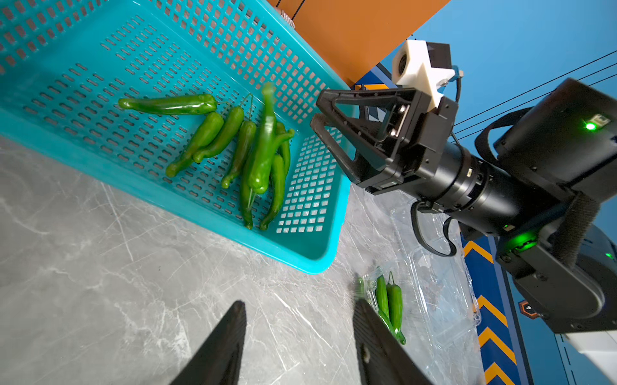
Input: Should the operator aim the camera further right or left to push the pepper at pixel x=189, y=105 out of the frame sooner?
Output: Right.
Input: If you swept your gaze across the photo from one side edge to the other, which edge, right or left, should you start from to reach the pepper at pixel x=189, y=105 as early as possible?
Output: Left.
